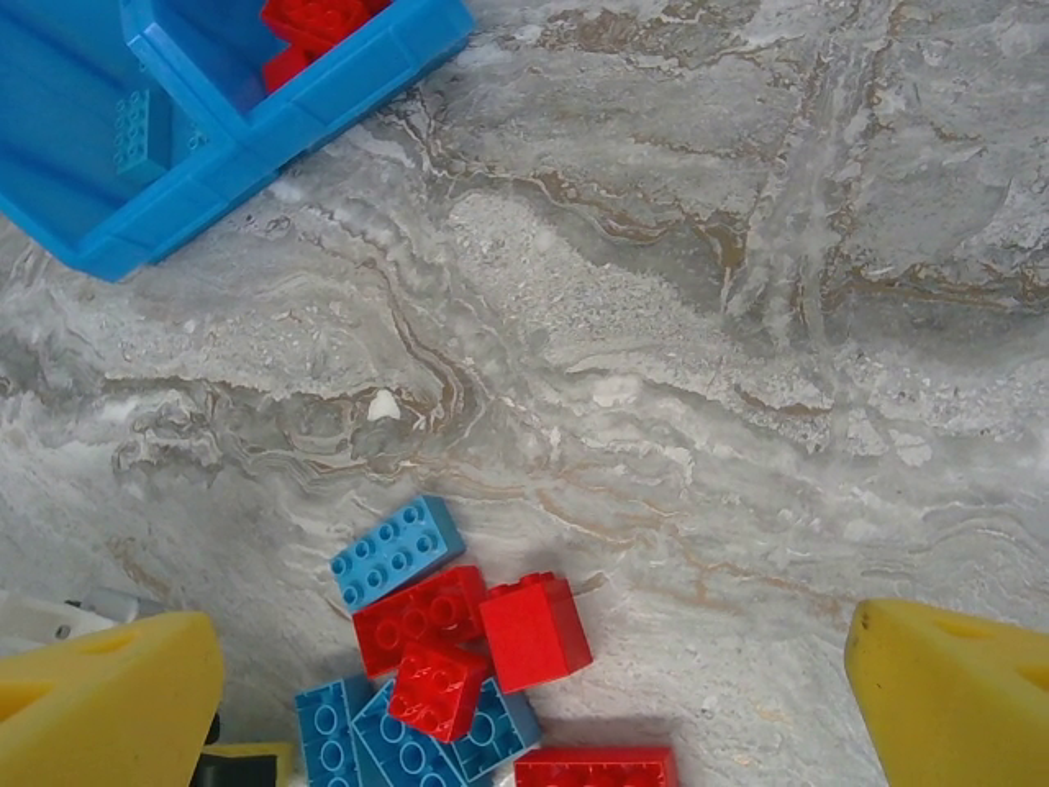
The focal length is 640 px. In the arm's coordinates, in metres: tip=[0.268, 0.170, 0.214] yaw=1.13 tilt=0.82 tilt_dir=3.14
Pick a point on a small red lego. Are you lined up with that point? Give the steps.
Small red lego: at (533, 630)
Spot straight below the gripper: (729, 597)
Offset right in the picture ≈ -0.075 m
Offset up in the picture ≈ -0.011 m
Picture right, in the arm's axes = (cos(yaw), sin(yaw)) = (cos(1.13), sin(1.13)) = (0.427, 0.904)
Picture up, in the arm's axes = (-sin(yaw), cos(yaw)) = (-0.904, 0.427)
Move = offset right × picture right + offset up × picture up = -0.075 × (0.427, 0.904) + (-0.011) × (-0.904, 0.427) = (-0.022, -0.072) m
Goal = tip + move = (0.268, 0.170) + (-0.022, -0.072) = (0.246, 0.098) m
Length of the move = √((-0.022)² + (-0.072)²) = 0.075 m
Lined up (within 0.02 m)? 0.075 ≥ 0.02, so no
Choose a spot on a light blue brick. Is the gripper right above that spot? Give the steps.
Light blue brick: at (325, 709)
Spot straight below the gripper: (729, 597)
Offset right in the picture ≈ -0.192 m
Offset up in the picture ≈ -0.051 m
Picture right, in the arm's axes = (cos(yaw), sin(yaw)) = (cos(1.13), sin(1.13)) = (0.427, 0.904)
Picture up, in the arm's axes = (-sin(yaw), cos(yaw)) = (-0.904, 0.427)
Move = offset right × picture right + offset up × picture up = -0.192 × (0.427, 0.904) + (-0.051) × (-0.904, 0.427) = (-0.036, -0.195) m
Goal = tip + move = (0.268, 0.170) + (-0.036, -0.195) = (0.232, -0.025) m
Length of the move = √((-0.036)² + (-0.195)²) = 0.198 m
Lined up (within 0.02 m)? 0.198 ≥ 0.02, so no
